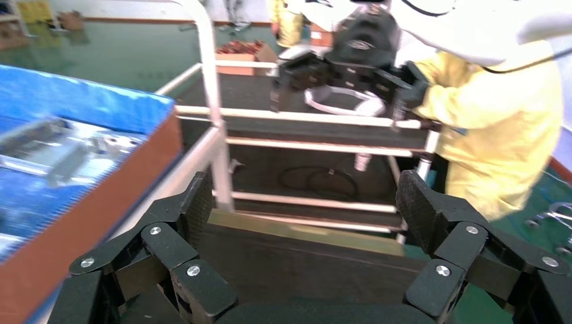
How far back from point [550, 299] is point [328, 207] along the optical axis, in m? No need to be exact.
1.06
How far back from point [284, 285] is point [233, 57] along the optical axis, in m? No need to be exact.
0.94
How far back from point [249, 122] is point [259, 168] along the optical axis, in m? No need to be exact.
0.34
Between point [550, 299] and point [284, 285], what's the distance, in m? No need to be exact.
0.42
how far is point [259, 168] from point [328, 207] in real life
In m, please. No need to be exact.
0.40
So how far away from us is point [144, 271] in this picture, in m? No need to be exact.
0.10
